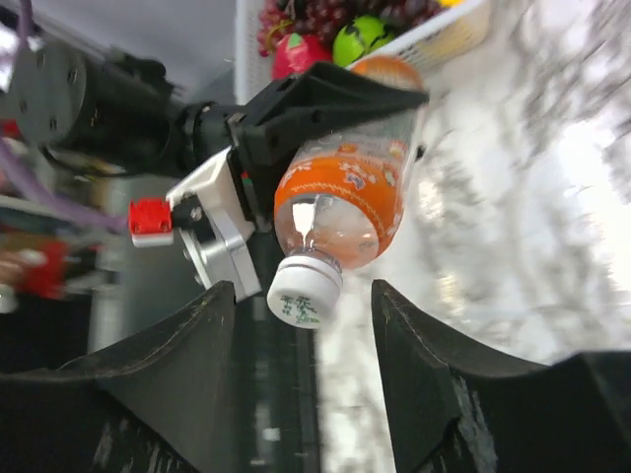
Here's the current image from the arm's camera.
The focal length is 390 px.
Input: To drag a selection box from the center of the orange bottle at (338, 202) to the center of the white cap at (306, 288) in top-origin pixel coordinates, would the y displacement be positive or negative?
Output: Positive.
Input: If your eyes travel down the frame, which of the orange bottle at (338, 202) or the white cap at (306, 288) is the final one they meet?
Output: The white cap.
